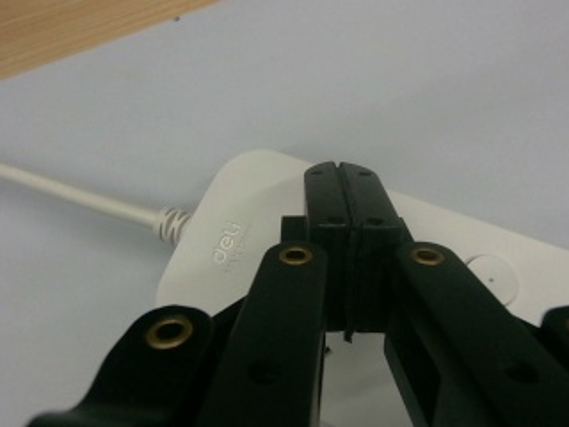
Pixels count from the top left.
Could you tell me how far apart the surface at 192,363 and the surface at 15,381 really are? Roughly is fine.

6 inches

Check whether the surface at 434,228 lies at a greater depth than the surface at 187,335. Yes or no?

yes

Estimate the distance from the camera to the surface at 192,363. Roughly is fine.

2 inches

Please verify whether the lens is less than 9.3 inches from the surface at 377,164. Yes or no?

yes

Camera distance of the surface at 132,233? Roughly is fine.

7 inches

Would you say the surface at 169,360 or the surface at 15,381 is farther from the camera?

the surface at 15,381

